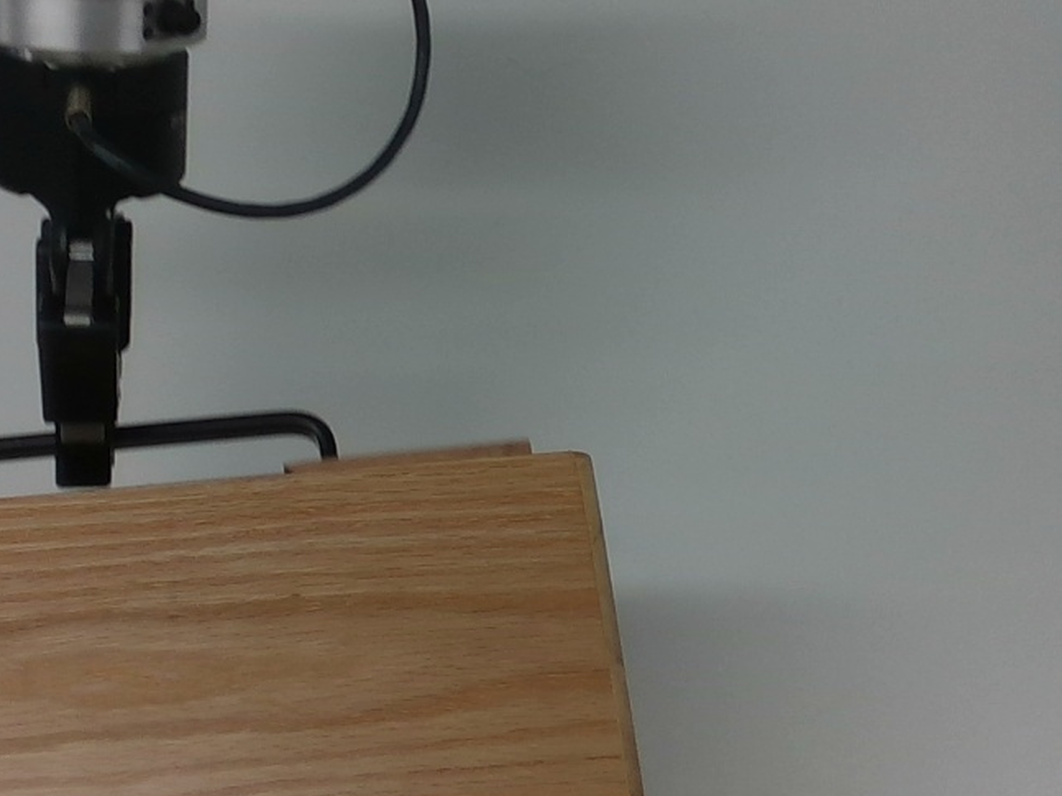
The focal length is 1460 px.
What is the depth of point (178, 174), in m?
0.540
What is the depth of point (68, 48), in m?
0.502
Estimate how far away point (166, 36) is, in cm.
50.5
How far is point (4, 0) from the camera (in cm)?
48.8
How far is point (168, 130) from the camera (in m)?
0.527
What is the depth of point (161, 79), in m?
0.518
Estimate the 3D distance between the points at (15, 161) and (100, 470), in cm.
13.4
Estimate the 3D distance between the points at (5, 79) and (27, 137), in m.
0.021
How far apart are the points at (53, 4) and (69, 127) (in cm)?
4.4
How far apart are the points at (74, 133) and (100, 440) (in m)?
0.132
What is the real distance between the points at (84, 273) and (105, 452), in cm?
9.1
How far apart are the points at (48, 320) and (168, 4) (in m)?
0.116
